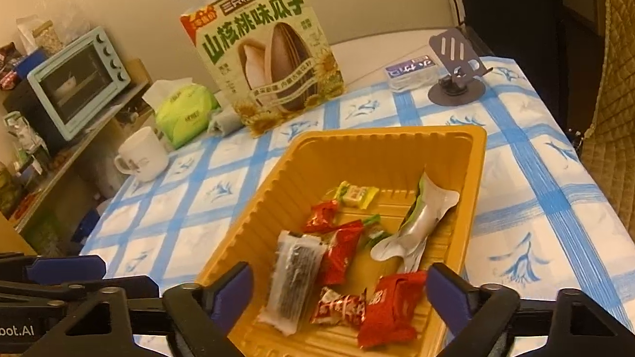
grip width for the red snack packet near (x=390, y=308): 4 cm
nearest pick (the orange plastic tray, the red snack packet near (x=390, y=308)): the red snack packet
